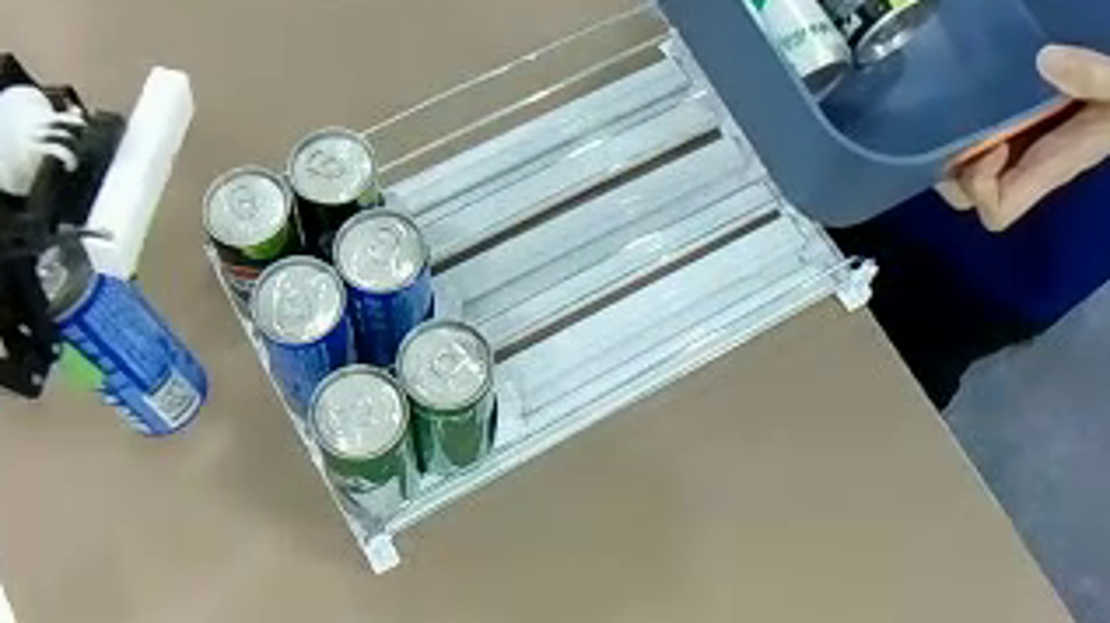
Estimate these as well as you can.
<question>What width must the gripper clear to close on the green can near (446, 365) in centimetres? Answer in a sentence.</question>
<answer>The physical width of the green can near (446, 365) comes out to 4.6 cm.</answer>
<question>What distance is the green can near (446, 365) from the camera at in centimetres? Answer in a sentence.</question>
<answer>The green can near (446, 365) is at a depth of 65.8 cm.</answer>
